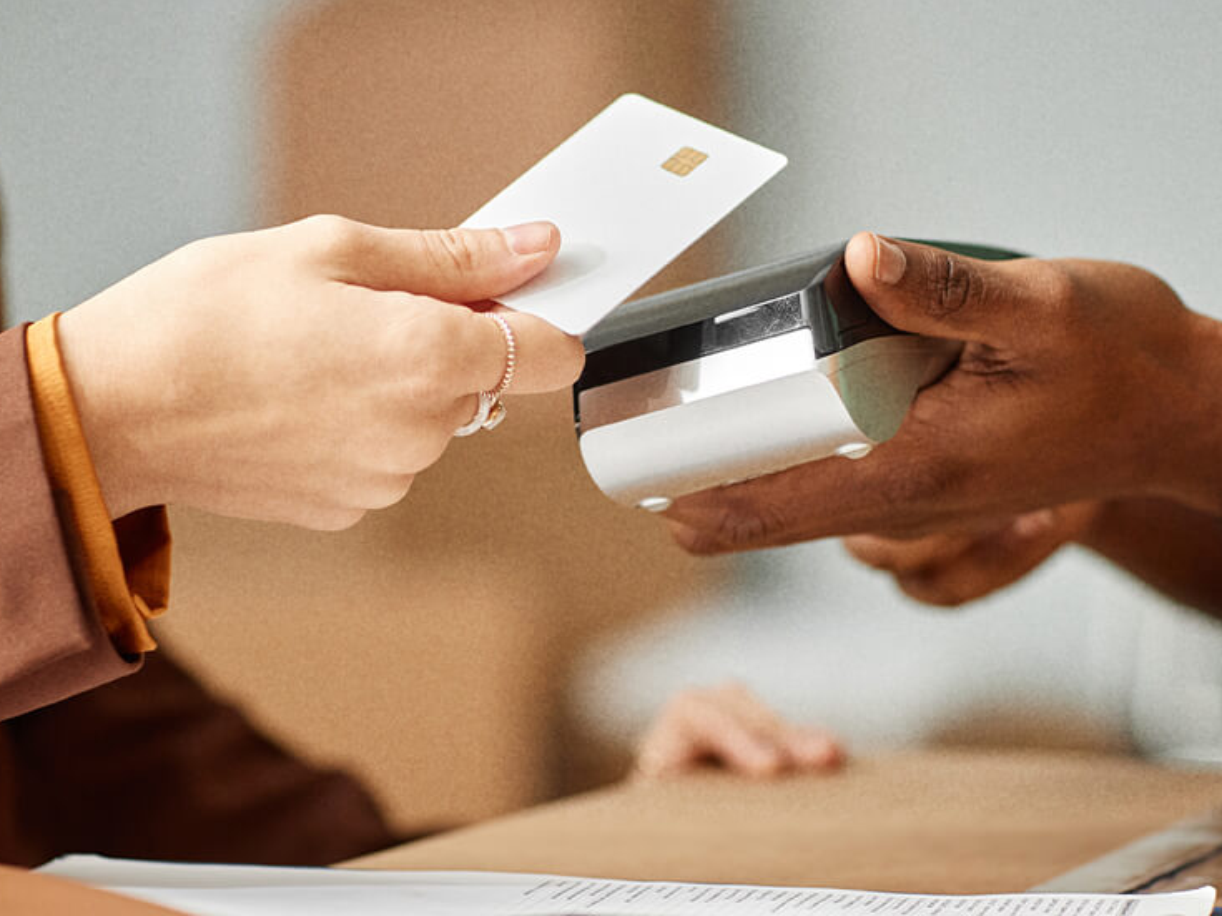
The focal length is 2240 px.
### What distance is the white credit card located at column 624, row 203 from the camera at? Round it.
22 in

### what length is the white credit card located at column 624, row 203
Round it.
3 in

